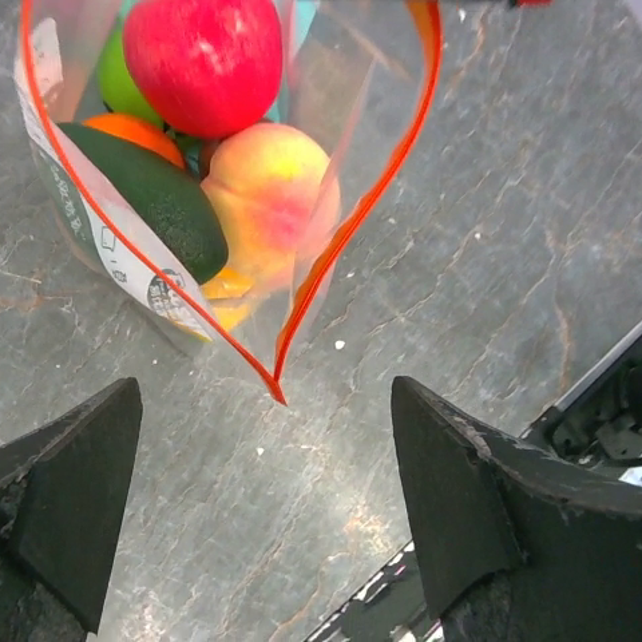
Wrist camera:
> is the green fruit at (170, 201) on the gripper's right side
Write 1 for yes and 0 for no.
0
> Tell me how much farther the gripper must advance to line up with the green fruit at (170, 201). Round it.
Around 0.11 m
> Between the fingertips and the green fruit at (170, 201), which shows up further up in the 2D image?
The green fruit at (170, 201)
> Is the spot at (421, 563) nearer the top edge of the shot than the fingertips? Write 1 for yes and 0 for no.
0
